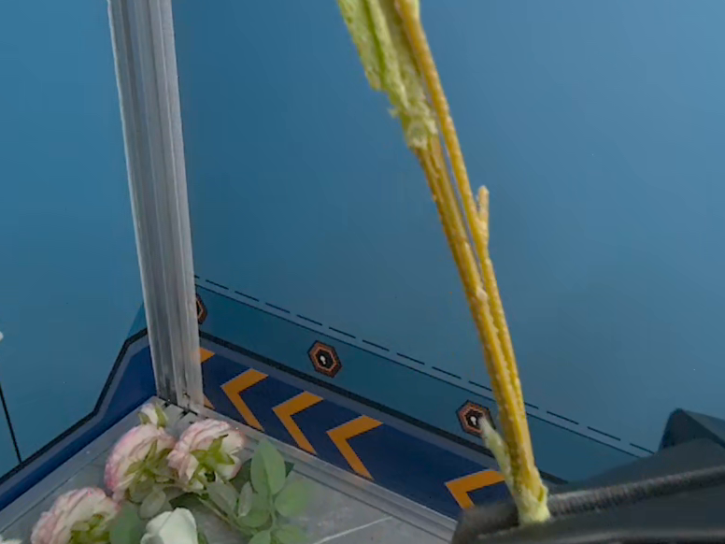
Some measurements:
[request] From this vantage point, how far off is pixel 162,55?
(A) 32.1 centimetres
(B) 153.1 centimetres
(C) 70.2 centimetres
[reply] (C)
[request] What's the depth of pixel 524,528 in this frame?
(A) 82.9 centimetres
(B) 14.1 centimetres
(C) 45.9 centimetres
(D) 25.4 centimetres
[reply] (B)
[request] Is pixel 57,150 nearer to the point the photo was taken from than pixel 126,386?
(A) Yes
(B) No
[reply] (A)
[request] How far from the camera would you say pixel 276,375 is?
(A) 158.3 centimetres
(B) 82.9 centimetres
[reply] (B)
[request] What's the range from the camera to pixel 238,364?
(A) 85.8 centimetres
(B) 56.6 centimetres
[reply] (A)
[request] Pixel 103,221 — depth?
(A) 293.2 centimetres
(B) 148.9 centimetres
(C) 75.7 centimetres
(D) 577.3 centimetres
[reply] (C)
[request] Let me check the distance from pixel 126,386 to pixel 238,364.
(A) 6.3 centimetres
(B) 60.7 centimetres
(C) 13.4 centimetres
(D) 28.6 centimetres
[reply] (C)
